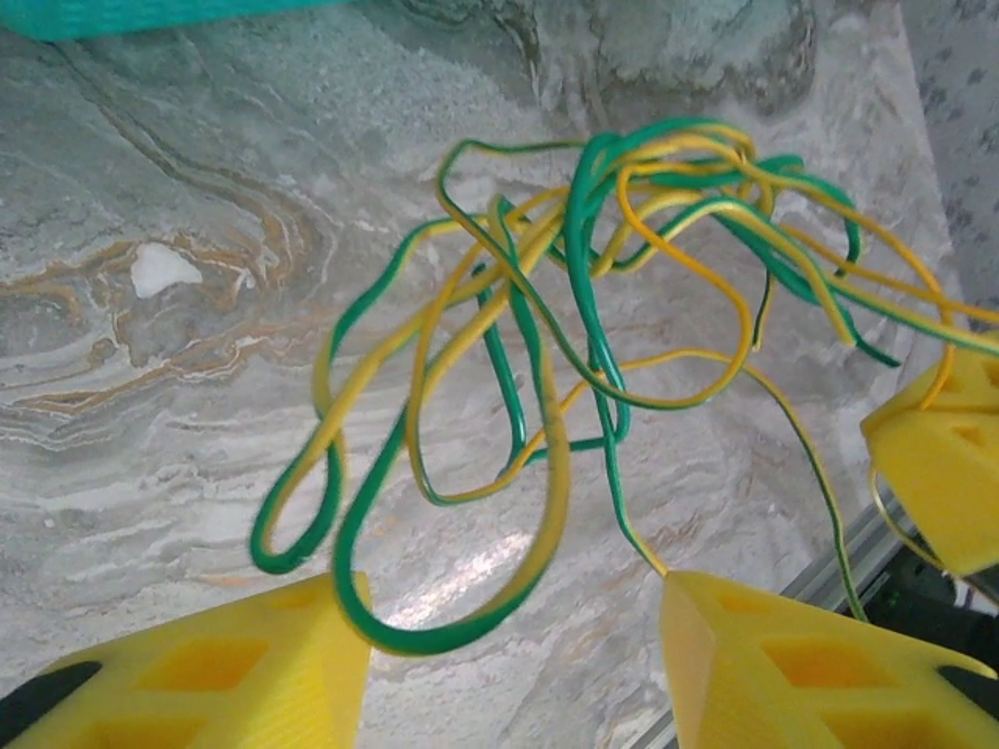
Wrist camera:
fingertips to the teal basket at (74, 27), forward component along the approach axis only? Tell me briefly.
Around 5.5 inches to go.
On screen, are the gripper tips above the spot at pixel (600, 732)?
Yes.
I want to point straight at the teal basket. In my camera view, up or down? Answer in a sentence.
The gripper should go up.
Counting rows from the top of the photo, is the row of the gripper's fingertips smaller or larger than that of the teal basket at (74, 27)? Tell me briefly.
The row number is larger for the gripper's fingertips.
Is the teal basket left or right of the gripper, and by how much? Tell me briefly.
Estimate: 5.2 inches left.
